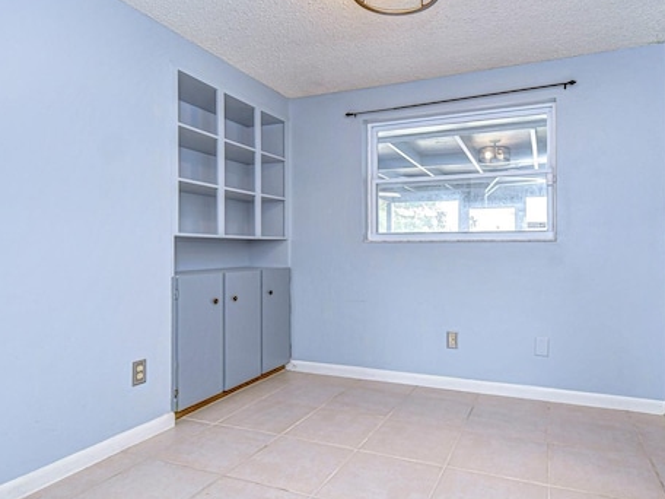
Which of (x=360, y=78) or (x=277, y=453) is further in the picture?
(x=360, y=78)

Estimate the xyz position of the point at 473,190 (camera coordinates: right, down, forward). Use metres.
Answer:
(1.06, -0.45, 3.04)

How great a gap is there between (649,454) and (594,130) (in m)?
1.90

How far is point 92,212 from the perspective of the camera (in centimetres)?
212

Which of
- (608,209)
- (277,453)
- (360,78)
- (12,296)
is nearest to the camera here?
(12,296)

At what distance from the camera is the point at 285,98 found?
3.59 m

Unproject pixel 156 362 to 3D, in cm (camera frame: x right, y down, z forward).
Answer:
(-97, 63, 247)

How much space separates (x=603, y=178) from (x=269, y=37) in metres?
2.33

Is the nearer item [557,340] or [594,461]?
[594,461]

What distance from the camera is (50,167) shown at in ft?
6.38

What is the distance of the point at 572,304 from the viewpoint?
268 centimetres

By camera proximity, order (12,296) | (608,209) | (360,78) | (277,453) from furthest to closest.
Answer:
1. (360,78)
2. (608,209)
3. (277,453)
4. (12,296)

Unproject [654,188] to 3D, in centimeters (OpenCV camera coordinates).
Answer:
(202, -38, 244)

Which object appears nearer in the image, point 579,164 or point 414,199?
point 579,164

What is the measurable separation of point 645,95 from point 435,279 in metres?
1.82

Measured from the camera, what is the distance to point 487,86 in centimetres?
288

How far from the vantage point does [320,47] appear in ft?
8.71

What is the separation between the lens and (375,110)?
10.8ft

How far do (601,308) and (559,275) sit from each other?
325 millimetres

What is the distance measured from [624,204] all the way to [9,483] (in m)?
3.46

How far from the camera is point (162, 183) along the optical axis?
8.11 feet

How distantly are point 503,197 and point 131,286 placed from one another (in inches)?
96.7

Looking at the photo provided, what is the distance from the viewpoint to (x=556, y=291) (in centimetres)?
273
